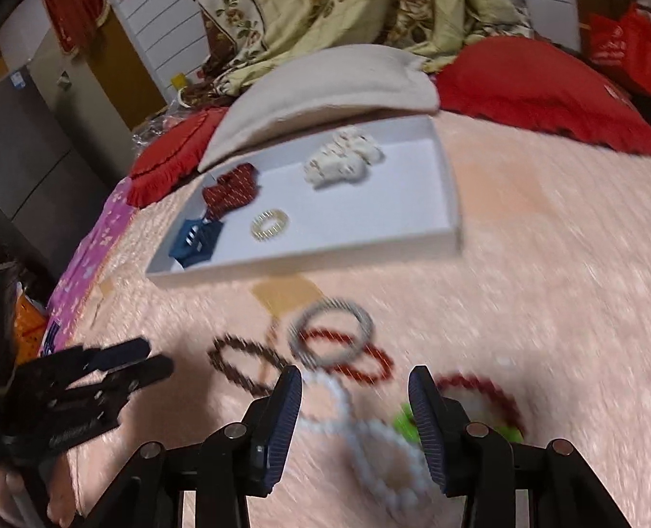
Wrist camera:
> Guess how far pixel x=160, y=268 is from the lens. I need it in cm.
About 33.2cm
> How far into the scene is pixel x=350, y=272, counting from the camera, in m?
About 0.238m
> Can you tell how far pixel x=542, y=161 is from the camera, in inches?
About 9.8in
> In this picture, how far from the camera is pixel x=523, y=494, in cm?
About 9.4cm
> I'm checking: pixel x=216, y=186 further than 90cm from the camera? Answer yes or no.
No
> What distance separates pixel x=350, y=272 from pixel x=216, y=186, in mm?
About 251mm
